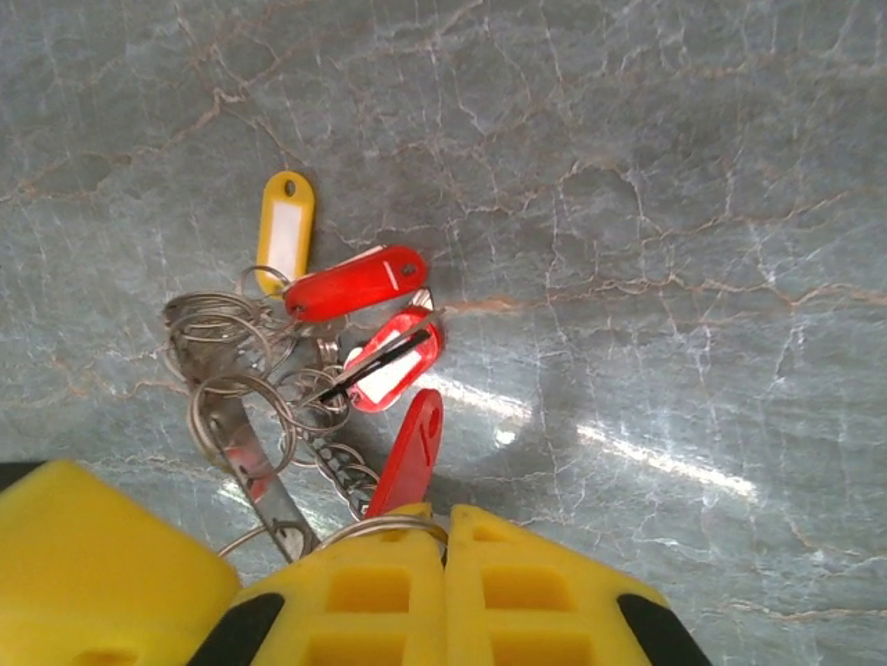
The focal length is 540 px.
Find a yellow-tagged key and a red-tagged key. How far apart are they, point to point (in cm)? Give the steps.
Yellow-tagged key: at (287, 200), depth ≈ 19.9 cm
Red-tagged key: at (392, 271), depth ≈ 18.2 cm
Offset in the image plane ≈ 4.9 cm
Depth offset = 19.9 - 18.2 = 1.7 cm
Total distance = √(offset in the image plane² + depth offset²) = √(4.9² + 1.7²) = 5.2 cm
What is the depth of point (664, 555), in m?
0.187
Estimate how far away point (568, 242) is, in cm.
17.0
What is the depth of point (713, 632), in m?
0.189
